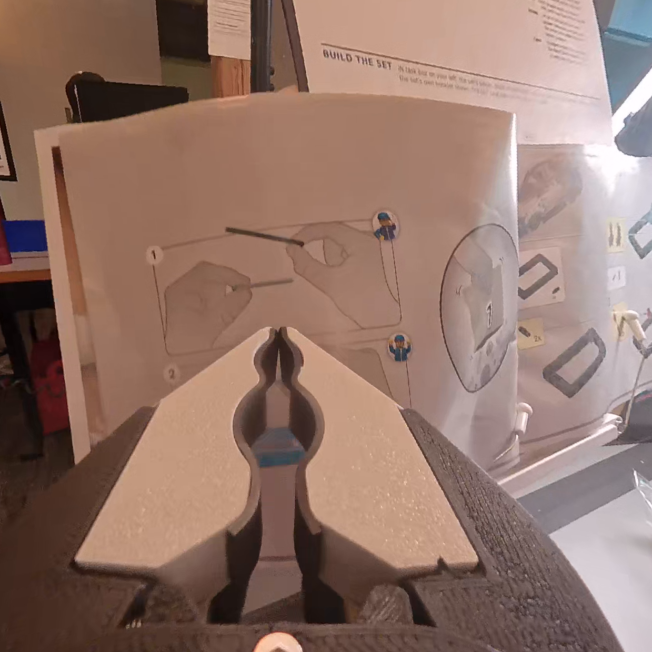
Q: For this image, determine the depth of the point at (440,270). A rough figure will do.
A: Looks like 22 centimetres.
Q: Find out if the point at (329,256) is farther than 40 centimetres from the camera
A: nope
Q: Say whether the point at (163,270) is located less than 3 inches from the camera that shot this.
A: nope
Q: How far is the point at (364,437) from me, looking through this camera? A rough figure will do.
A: Depth: 9 centimetres.
